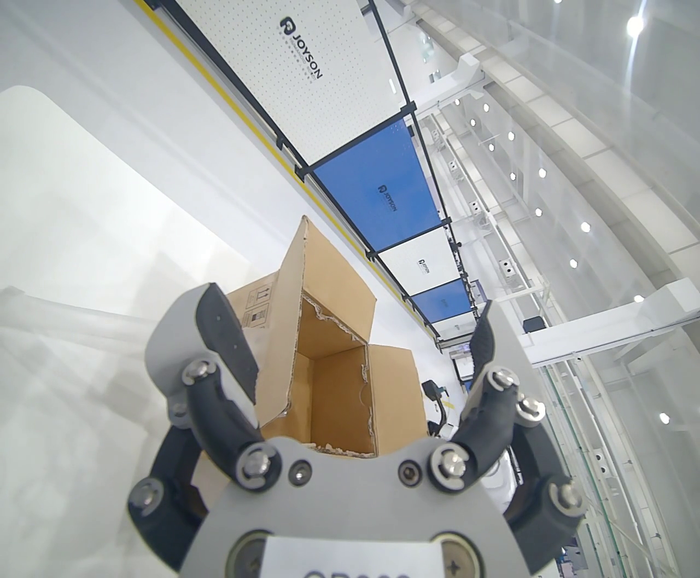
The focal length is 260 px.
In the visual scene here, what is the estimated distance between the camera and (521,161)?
5.88 meters

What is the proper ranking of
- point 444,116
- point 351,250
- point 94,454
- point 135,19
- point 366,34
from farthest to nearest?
1. point 444,116
2. point 351,250
3. point 366,34
4. point 135,19
5. point 94,454

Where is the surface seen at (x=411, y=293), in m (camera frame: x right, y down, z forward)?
(0.882, 0.057, 4.056)

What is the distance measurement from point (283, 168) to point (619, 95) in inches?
209.44

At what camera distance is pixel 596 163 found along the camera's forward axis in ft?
14.28

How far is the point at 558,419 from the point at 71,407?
7.54 metres

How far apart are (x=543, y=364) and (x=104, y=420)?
626.5cm

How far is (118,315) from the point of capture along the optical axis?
13.03 inches

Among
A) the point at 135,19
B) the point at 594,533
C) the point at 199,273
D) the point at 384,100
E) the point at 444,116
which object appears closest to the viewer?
the point at 199,273

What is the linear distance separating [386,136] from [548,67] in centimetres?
510.1

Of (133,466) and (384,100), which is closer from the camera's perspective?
(133,466)

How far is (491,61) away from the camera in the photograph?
5.49m

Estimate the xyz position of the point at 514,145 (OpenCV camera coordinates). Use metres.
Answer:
(3.717, -3.355, 5.906)

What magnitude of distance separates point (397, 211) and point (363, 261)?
681 mm

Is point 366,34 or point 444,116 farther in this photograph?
point 444,116

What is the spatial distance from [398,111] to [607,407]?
6.97 metres

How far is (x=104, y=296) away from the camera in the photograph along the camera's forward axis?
323 millimetres

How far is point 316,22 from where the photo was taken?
1529mm

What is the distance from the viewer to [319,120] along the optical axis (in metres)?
2.00

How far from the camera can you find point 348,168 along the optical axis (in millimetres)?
2346

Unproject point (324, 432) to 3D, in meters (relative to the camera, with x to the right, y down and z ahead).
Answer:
(-0.064, 0.304, 0.548)

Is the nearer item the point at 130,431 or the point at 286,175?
the point at 130,431

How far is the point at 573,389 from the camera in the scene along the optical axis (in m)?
5.47
